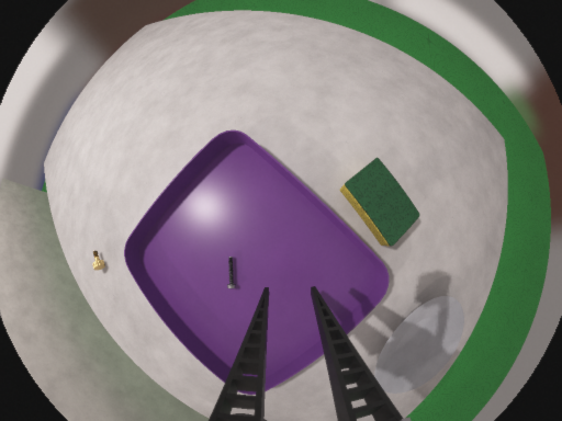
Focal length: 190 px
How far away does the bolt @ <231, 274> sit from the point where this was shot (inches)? 8.8 inches
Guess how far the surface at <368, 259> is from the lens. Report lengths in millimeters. 223 millimeters
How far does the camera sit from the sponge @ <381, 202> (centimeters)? 20.6 centimeters
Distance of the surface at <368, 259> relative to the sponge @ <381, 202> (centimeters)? 7.7 centimeters
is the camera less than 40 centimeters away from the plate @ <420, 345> yes
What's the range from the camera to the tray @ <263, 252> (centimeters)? 23.4 centimeters
